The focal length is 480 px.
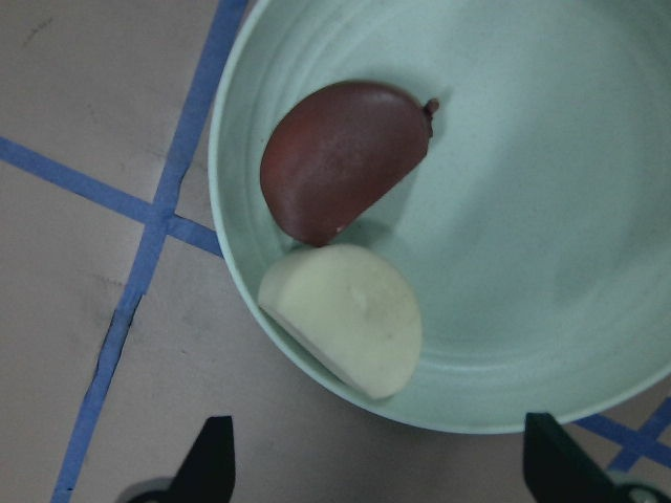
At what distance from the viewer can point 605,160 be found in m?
0.183

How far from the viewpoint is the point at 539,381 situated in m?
0.202

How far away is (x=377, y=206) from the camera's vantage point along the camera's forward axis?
7.68 inches

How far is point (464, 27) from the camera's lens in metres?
0.172

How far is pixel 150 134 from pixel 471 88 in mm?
129

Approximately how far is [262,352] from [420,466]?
97 mm

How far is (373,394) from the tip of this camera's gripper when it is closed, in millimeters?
16

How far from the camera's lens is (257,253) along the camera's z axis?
18.9 centimetres

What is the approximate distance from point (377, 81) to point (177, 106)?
3.17 inches

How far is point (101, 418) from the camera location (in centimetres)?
24.8

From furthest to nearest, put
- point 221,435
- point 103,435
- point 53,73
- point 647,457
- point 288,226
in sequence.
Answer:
point 103,435 > point 647,457 > point 53,73 > point 288,226 > point 221,435

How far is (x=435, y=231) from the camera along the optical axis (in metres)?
0.197

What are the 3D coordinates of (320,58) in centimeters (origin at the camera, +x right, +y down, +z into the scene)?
(-0.7, -7.0, 17.6)

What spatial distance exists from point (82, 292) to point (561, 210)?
213mm

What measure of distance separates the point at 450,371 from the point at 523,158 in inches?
3.70

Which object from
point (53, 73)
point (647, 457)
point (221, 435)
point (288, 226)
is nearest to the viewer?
point (221, 435)

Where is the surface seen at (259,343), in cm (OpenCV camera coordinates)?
(-3.7, 4.3, 22.6)

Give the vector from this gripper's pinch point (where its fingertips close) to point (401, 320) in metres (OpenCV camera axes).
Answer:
(0.010, -0.034, 0.014)

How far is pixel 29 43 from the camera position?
0.192 meters

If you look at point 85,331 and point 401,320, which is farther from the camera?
point 85,331

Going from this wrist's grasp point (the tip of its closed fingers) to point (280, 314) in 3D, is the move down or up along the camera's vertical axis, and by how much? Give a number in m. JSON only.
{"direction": "up", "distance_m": 0.036}

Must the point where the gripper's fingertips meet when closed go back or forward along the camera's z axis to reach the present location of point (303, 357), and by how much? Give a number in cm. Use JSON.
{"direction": "forward", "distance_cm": 3.3}

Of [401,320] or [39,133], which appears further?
[39,133]

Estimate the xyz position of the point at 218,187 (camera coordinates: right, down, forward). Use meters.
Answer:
(-0.044, -0.023, 0.175)

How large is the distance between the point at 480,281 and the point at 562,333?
4.1cm

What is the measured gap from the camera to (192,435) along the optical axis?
24.6 cm

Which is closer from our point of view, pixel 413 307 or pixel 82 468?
pixel 413 307
